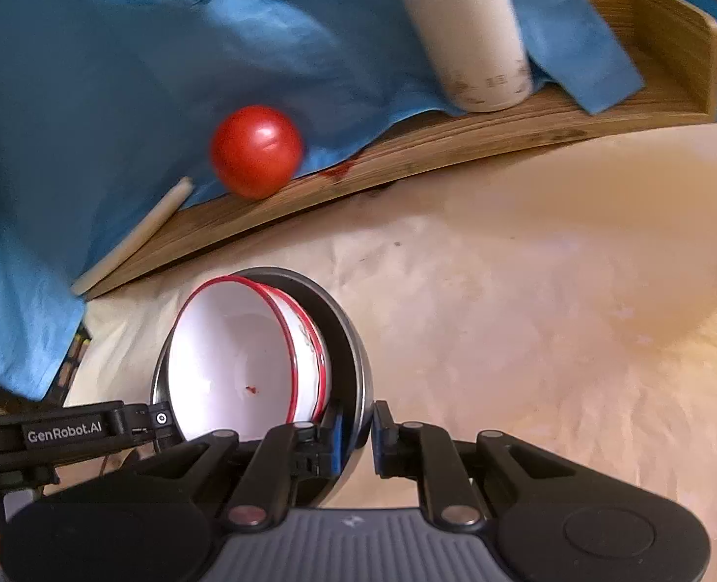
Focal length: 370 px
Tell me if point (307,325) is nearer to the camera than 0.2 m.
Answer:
Yes
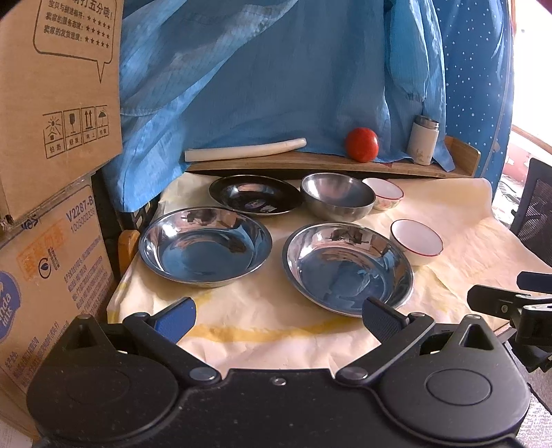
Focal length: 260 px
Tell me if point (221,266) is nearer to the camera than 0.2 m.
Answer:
No
